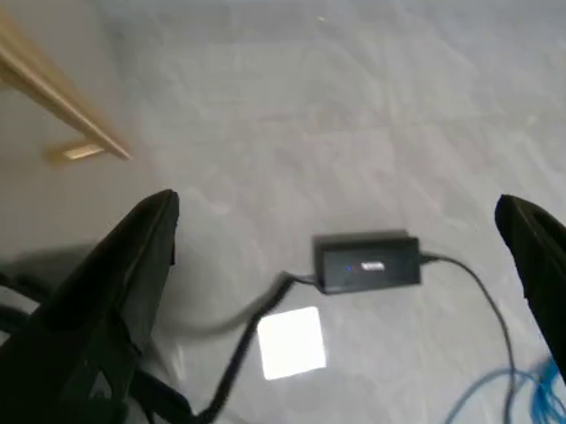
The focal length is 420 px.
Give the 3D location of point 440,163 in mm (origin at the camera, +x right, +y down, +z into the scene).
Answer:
(342, -106, 894)

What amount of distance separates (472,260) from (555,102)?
41.9 cm

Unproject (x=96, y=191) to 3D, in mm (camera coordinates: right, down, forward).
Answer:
(-325, -36, 756)

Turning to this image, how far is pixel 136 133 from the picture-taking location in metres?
0.766

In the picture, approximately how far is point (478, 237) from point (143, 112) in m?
0.740

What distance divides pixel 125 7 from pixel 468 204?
784mm

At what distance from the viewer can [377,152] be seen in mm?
863

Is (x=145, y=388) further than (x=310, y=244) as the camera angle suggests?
No

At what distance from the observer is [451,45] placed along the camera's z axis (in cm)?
87.6

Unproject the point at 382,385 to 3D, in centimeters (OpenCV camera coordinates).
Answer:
(21.1, 36.9, 87.5)

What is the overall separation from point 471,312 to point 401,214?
279 mm

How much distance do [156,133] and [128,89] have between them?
0.089 metres

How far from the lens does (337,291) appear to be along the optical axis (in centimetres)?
82.1

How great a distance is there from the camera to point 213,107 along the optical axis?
31.04 inches

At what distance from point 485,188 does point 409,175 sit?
190mm

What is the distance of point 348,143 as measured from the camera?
0.848 meters

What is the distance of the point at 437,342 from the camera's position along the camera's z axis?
0.899 metres

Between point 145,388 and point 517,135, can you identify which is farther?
point 517,135

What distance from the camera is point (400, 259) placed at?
2.745 ft

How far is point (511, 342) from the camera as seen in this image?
0.935m
